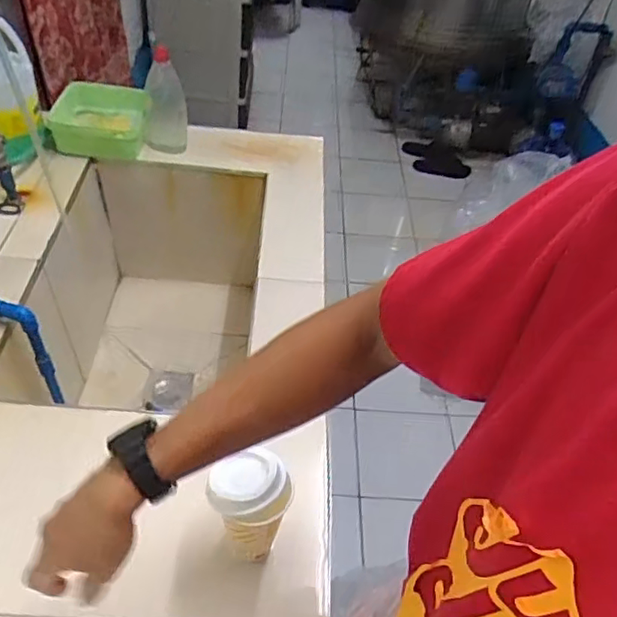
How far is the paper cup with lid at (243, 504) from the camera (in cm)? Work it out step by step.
Edges: (251, 447), (251, 561)
True span ≈ 13.4 cm
Apparent span = 561 − 447 = 114 px
Focal length ≈ 580 px
Depth = focal length × true span / apparent span = 580 × 13.4 / 114 = 68.2 cm
